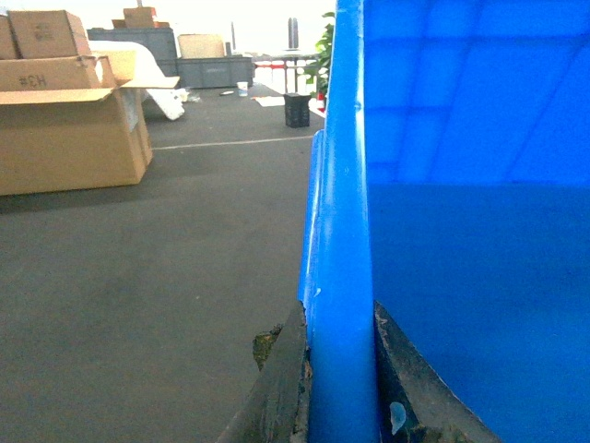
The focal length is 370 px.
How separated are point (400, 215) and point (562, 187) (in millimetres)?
141

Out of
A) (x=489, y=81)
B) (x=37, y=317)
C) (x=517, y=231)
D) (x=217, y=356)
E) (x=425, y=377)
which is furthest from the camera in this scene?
(x=37, y=317)

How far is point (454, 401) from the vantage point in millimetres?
67

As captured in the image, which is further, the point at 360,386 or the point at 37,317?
the point at 37,317

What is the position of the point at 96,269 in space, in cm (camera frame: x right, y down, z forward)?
(-37.5, 7.0, 67.0)

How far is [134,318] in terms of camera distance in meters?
0.54

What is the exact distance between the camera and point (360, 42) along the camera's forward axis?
17.1cm

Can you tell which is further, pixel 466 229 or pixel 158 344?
pixel 158 344

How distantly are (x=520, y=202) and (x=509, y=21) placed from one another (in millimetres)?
145

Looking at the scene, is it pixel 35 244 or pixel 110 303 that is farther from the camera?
pixel 35 244

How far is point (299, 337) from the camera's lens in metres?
0.08

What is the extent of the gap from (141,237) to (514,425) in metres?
0.72

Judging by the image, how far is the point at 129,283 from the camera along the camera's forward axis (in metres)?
0.62

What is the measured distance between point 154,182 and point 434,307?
0.95 metres

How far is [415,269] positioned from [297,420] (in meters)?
0.22

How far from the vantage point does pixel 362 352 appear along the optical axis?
8.5cm

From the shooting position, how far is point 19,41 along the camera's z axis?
0.88 metres

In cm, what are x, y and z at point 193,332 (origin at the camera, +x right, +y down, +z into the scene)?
(-15.2, 14.0, 50.9)

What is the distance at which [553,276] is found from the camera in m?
0.27

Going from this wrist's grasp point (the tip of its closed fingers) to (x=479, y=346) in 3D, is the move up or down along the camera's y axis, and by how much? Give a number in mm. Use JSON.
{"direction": "down", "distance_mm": 54}

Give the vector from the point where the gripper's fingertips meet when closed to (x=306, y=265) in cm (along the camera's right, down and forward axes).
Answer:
(-0.8, -1.3, 0.2)

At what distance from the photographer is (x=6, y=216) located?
85.8 centimetres

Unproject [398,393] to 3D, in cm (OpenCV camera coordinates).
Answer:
(1.9, 3.3, 7.4)

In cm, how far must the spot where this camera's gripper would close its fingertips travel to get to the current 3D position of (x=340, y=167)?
5.1

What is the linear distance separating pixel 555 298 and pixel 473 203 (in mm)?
90

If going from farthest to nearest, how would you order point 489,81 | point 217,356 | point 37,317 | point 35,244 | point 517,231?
point 35,244 > point 37,317 > point 217,356 > point 517,231 > point 489,81

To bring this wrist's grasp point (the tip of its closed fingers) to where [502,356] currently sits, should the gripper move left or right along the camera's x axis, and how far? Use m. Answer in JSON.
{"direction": "right", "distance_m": 0.121}
